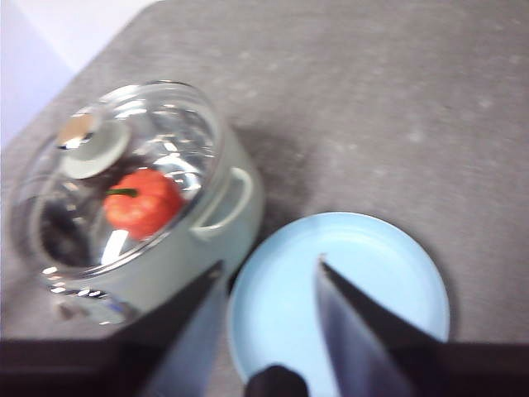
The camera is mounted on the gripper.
Prompt: Gripper's trailing side when heading for the steamer, camera view: left or right?
Response: right

Prompt: With x increasing rightward, is the step dx from the blue plate near [376, 263] to the image centre positive?
Response: no

Prompt: If you cut the photo in half but wanted to keep the orange-red pumpkin, which half would you throw away, left or right?
Response: right

